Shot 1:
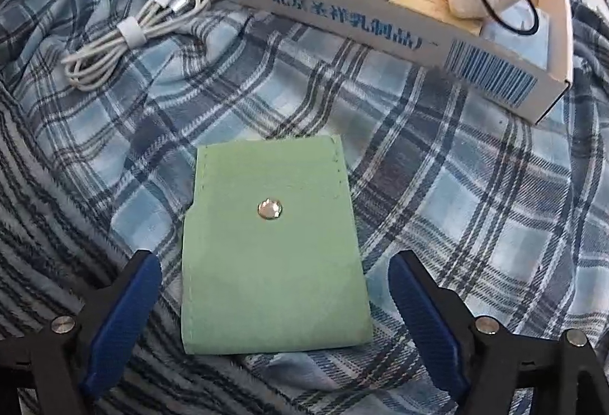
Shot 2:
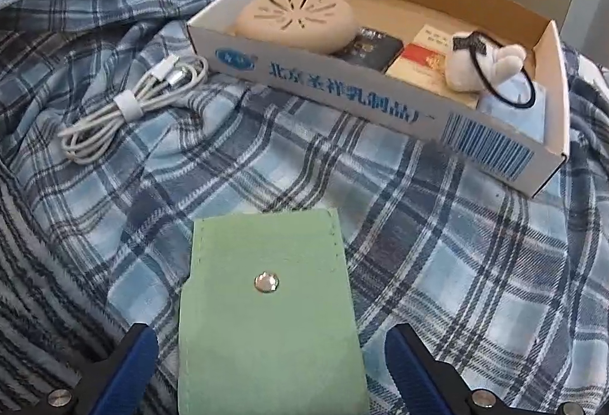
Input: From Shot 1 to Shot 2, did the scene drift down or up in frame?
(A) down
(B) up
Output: (A)
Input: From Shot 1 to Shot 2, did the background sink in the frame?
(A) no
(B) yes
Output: (B)
